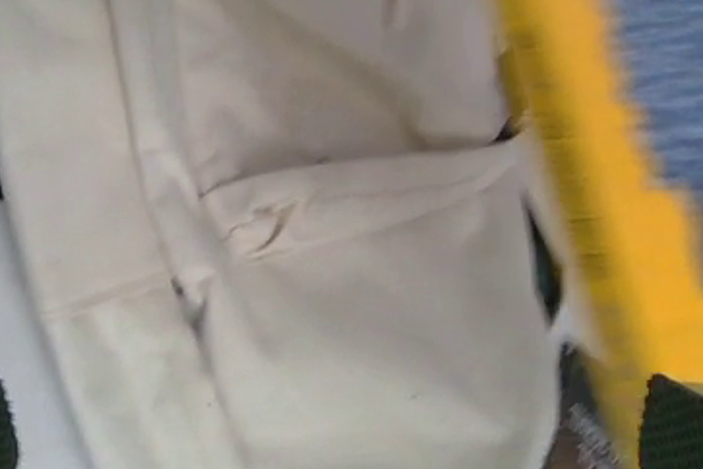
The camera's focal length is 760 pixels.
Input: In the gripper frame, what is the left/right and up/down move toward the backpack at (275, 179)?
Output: 20 mm to the left / 89 mm down.
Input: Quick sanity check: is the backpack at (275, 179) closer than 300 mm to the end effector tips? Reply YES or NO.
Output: YES.
